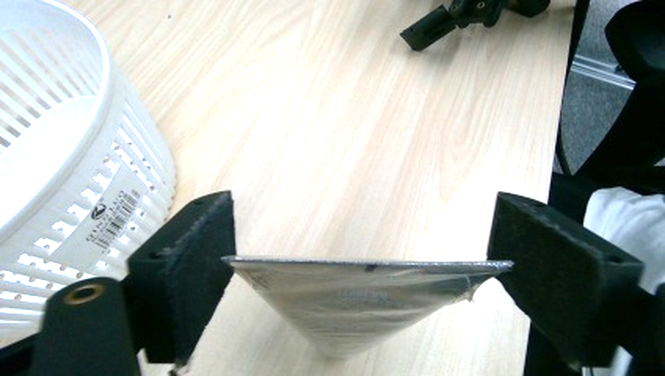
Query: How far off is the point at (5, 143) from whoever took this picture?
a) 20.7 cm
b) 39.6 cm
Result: a
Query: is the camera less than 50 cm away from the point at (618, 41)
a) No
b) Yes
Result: b
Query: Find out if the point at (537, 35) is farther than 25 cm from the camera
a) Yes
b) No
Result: a
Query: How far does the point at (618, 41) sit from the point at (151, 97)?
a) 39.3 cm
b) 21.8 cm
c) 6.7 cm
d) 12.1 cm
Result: a
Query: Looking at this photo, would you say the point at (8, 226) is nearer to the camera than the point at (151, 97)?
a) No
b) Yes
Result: b
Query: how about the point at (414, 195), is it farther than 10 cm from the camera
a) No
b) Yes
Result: b
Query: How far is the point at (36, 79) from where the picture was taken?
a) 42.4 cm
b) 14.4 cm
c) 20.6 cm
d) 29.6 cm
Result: c
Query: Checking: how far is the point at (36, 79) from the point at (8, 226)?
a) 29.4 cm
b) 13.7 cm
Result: b
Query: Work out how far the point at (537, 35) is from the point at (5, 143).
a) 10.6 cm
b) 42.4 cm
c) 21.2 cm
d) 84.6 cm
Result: b
